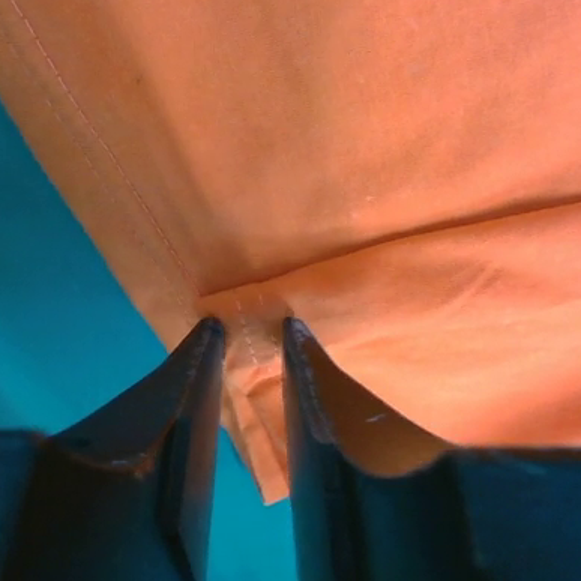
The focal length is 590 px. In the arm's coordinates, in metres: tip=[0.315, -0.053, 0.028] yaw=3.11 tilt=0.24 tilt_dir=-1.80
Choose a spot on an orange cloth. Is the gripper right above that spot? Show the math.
Orange cloth: at (416, 125)
Spot straight below the gripper: (249, 319)
Error right in the image ≈ 0.036 m
Error up in the image ≈ 0.052 m
Image right, in the arm's axes = (cos(yaw), sin(yaw)) = (cos(3.11), sin(3.11)) = (-1.000, 0.032)
Image up, in the arm's axes = (-sin(yaw), cos(yaw)) = (-0.032, -1.000)
Move = error right × image right + error up × image up = 0.036 × (-1.000, 0.032) + 0.052 × (-0.032, -1.000) = (-0.038, -0.051) m
New position = tip + move = (0.315, -0.053) + (-0.038, -0.051) = (0.277, -0.104) m
Length of the move = √((-0.038)² + (-0.051)²) = 0.064 m
Lined up (within 0.02 m)? 0.064 ≥ 0.02, so no
